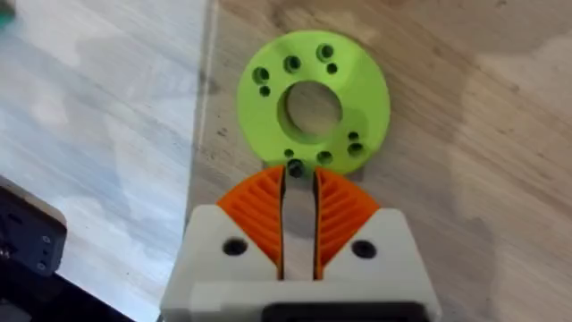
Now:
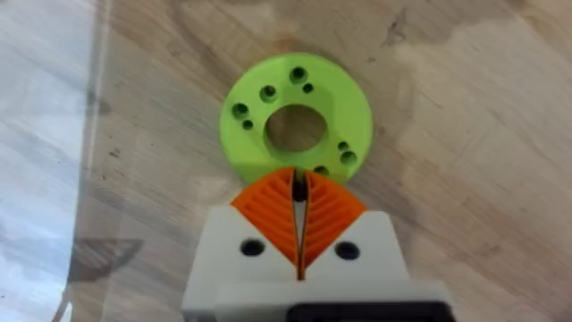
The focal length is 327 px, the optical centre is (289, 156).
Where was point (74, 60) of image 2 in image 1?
[188, 42]
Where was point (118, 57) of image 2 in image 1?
[226, 34]
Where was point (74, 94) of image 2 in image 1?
[188, 75]
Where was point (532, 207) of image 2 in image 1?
out of view
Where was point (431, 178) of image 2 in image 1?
out of view
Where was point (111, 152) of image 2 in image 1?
[219, 131]
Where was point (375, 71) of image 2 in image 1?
[509, 13]
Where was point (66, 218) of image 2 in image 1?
[179, 199]
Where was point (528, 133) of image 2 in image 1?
out of view
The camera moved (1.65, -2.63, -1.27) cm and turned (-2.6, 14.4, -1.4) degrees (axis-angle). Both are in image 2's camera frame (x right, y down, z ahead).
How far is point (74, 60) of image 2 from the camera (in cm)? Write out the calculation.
Same point in image 1: (188, 42)
Lens distortion: small
Without the rotation = (188, 42) rotated by (2.6, -14.4, 1.4) degrees = (89, 6)
Shift in y = 6 - 60 = -54 px
Pixels from centre = 6 - 156 = -150 px
Depth = (focal length * move down - pixels from centre * move ahead) / shift = (327 * (-2.63) - (-150) * (-1.27)) / (-54) = (-860.01 - 190.5) / (-54) = -1050.51 / (-54) = 19.5 cm
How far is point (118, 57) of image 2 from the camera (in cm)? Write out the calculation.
Same point in image 1: (226, 34)
Lens distortion: small
Without the rotation = (226, 34) rotated by (2.6, -14.4, 1.4) degrees = (136, 3)
Shift in y = 3 - 57 = -54 px
Pixels from centre = 3 - 156 = -153 px
Depth = (focal length * move down - pixels from centre * move ahead) / shift = (327 * (-2.63) - (-153) * (-1.27)) / (-54) = (-860.01 - 194.31) / (-54) = -1054.32 / (-54) = 19.5 cm
